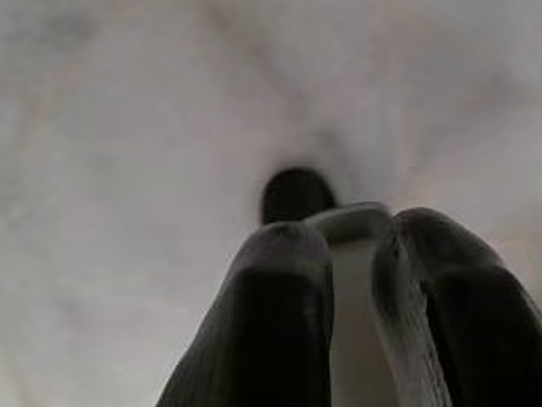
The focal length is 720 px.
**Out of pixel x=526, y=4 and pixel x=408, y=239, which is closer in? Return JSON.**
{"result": "pixel x=408, y=239"}

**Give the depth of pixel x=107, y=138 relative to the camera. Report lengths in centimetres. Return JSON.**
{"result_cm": 64.5}

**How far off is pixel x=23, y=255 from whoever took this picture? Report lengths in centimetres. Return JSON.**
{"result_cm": 65.5}

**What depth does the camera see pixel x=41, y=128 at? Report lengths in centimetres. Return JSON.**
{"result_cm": 64.8}

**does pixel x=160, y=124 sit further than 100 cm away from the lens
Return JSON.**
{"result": false}

